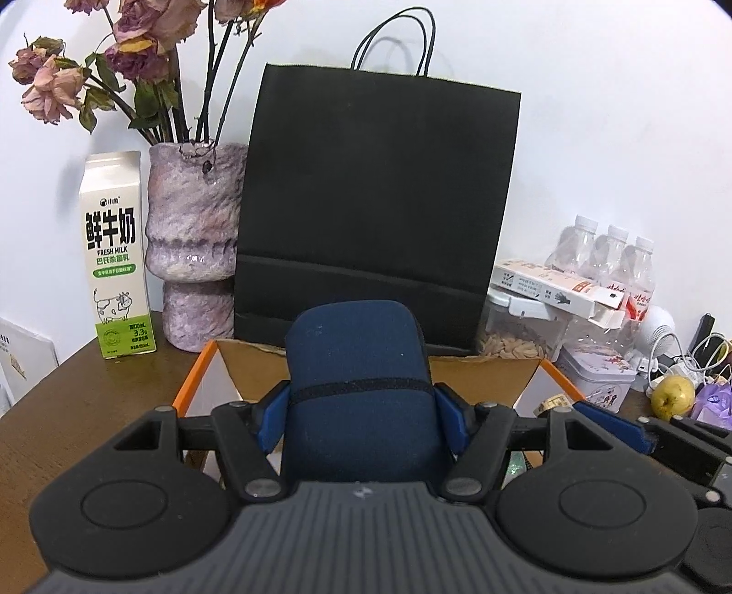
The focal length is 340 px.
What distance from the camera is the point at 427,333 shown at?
0.343m

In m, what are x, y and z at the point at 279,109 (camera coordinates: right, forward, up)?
(-0.081, 0.280, 0.186)

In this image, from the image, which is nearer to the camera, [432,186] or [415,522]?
[415,522]

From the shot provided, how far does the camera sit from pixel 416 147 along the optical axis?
0.284 m

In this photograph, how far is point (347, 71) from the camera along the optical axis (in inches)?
10.55

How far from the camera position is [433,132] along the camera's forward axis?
277 millimetres

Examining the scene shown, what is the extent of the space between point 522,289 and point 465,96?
0.203 metres

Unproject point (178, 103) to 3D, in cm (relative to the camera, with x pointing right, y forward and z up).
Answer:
(-18.2, 25.4, 19.6)

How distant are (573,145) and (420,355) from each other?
1.333 feet

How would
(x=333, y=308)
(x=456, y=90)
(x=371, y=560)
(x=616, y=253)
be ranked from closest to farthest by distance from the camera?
(x=371, y=560), (x=333, y=308), (x=456, y=90), (x=616, y=253)

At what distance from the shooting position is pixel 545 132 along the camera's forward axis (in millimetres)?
359

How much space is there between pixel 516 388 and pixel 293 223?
286 mm

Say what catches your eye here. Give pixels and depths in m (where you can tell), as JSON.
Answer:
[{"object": "navy zip pouch", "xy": [359, 389], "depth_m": 0.136}, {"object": "open cardboard box", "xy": [484, 379], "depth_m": 0.321}, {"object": "black paper bag", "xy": [379, 205], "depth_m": 0.306}, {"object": "bench", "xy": [68, 402]}]

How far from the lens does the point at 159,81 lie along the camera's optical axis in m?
0.216

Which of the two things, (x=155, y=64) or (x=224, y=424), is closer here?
(x=224, y=424)

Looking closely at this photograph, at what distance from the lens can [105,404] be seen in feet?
0.837

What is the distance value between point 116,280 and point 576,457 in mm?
402

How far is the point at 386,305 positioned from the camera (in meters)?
0.178
